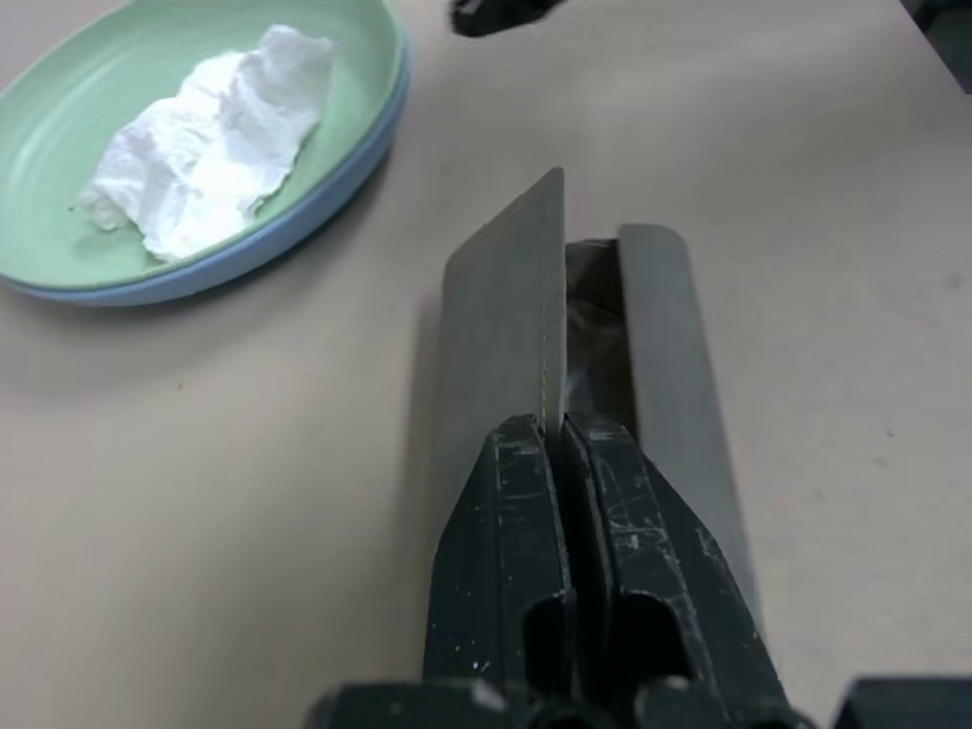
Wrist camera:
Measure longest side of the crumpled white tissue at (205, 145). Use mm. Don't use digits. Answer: ninety-nine millimetres
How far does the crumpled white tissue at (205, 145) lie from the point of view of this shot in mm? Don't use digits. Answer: two hundred twenty-nine millimetres
